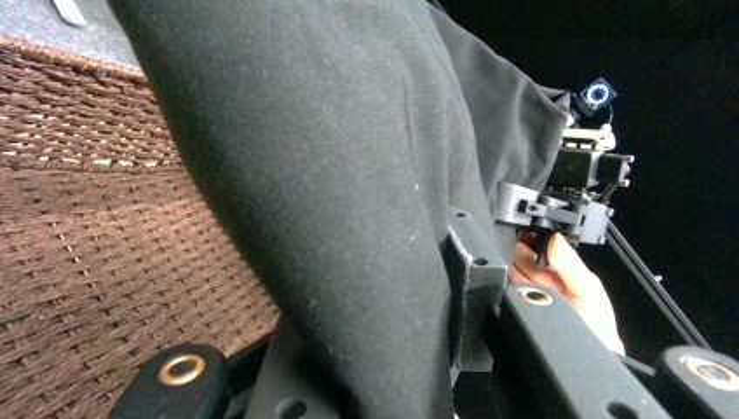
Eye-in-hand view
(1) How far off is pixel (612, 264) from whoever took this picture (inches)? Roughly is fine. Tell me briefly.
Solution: Approximately 45in.
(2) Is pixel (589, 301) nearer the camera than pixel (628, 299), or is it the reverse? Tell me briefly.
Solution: Pixel (589, 301), it seems.
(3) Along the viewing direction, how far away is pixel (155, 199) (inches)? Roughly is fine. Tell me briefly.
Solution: Around 15in.
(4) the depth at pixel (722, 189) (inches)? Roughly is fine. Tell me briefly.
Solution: Estimated at 40in.
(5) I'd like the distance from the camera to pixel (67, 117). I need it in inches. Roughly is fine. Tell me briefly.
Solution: Estimated at 11in.
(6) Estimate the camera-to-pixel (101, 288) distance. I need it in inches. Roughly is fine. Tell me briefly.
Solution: Its depth is about 11in.
